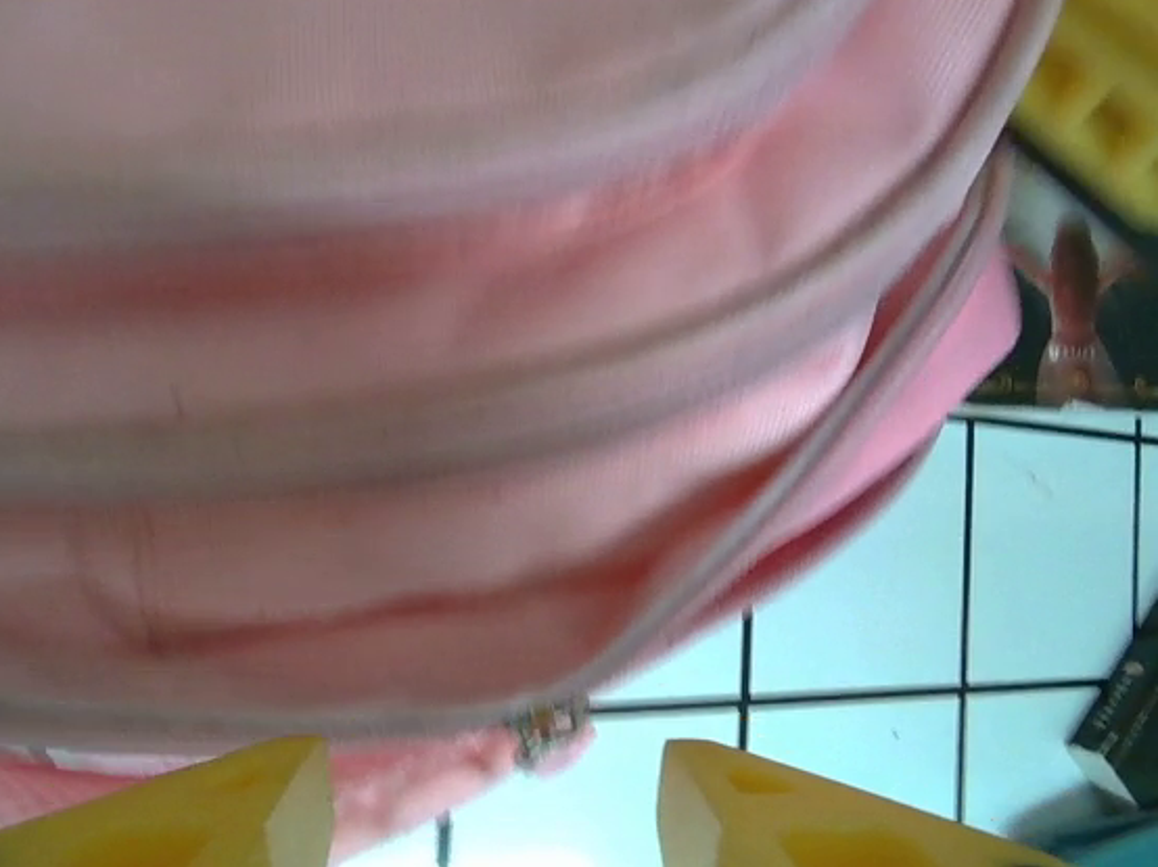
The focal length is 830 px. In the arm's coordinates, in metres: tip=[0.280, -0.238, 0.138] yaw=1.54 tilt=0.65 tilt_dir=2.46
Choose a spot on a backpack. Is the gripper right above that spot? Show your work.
Backpack: pixel (348, 356)
Where the gripper would land: (286, 629)
Gap right in the image ≈ -0.014 m (measured in the arm's xy plane; from this camera angle, the point appears right of the landing spot)
Gap up in the image ≈ 0.050 m
Image right, in the arm's axes = (cos(yaw), sin(yaw)) = (cos(1.54), sin(1.54)) = (0.031, 1.000)
Image up, in the arm's axes = (-sin(yaw), cos(yaw)) = (-1.000, 0.031)
Move = gap right × image right + gap up × image up = -0.014 × (0.031, 1.000) + 0.050 × (-1.000, 0.031) = (-0.050, -0.012) m
Target = tip + move = (0.280, -0.238) + (-0.050, -0.012) = (0.230, -0.250) m
Length of the move = √((-0.050)² + (-0.012)²) = 0.051 m
Lined up (within 0.02 m)? 0.051 ≥ 0.02, so no
